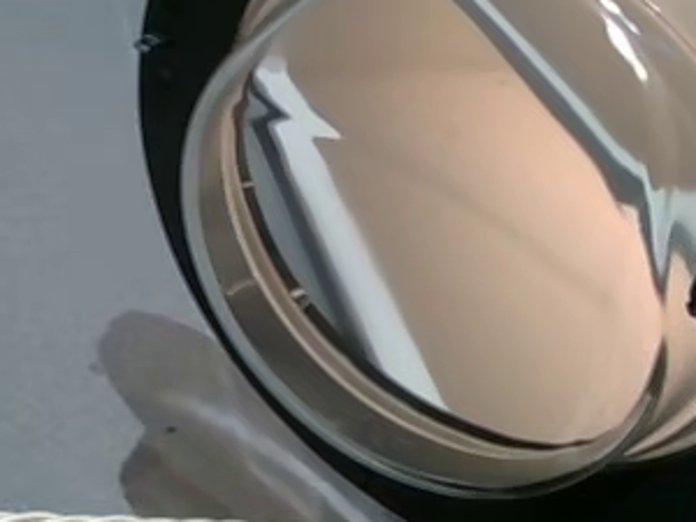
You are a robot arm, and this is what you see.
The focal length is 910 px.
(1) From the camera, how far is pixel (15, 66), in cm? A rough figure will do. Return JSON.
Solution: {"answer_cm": 109}
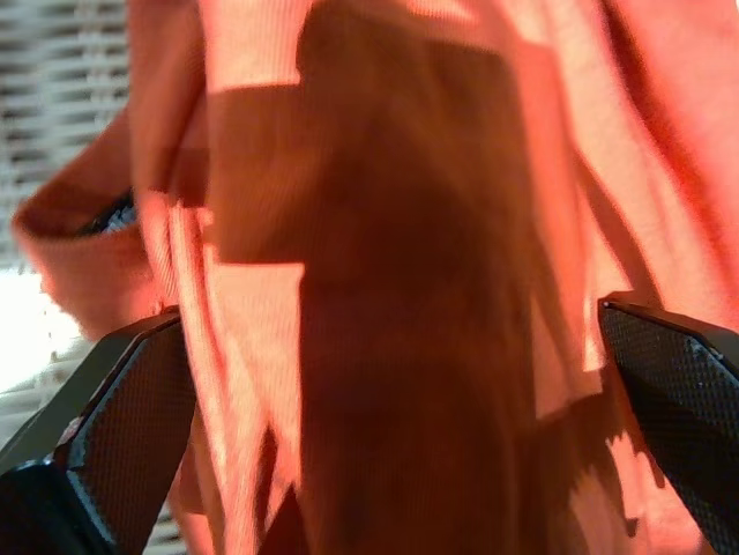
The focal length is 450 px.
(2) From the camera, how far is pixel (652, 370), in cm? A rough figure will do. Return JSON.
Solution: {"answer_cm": 9}
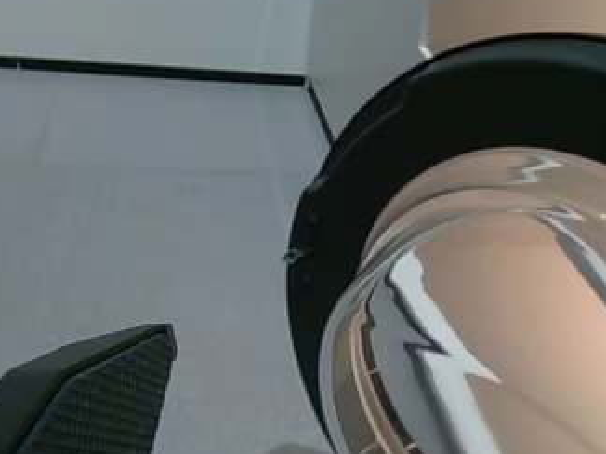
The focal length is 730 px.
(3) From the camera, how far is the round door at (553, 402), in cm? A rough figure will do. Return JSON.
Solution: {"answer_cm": 38}
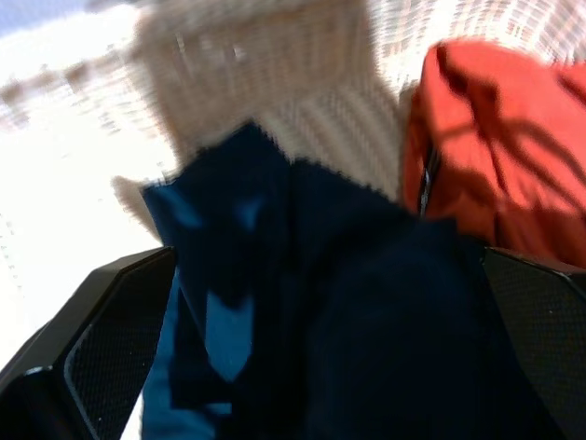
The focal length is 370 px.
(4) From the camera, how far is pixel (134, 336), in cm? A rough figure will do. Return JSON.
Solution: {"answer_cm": 8}
